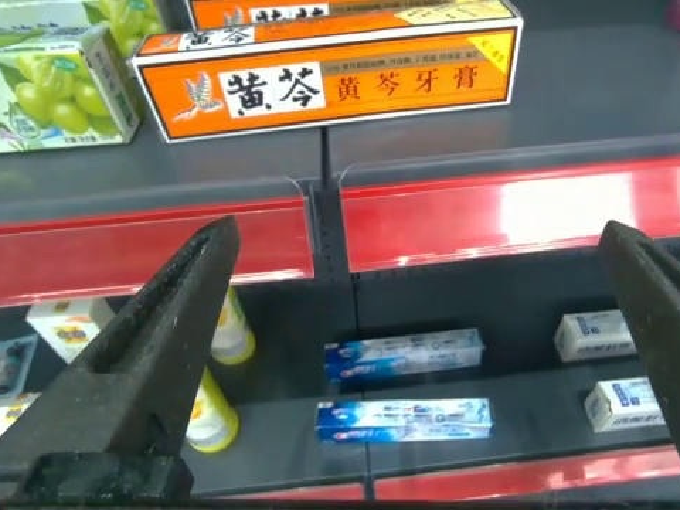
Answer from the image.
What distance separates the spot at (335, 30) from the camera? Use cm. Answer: 22.8
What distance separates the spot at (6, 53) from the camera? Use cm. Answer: 22.9
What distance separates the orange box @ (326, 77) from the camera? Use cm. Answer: 23.8
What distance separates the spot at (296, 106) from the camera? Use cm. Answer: 24.8
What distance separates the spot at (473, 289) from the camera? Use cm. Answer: 69.6
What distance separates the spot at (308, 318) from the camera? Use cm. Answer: 69.2
